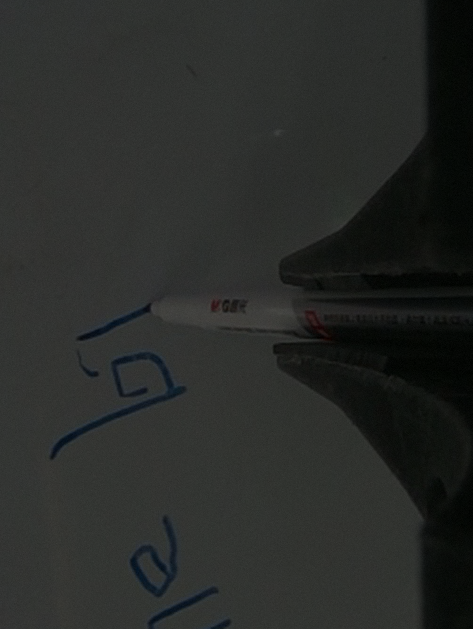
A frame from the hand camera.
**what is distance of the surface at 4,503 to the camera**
around 194 mm

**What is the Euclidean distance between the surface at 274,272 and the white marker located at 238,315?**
around 58 mm

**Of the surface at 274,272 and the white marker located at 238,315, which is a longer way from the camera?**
the surface at 274,272

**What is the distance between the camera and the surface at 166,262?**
around 205 mm

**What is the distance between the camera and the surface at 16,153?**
around 191 mm

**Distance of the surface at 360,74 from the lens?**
around 219 mm

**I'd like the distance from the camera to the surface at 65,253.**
around 196 mm

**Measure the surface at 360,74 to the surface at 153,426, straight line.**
around 120 mm

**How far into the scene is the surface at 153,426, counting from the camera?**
around 207 mm

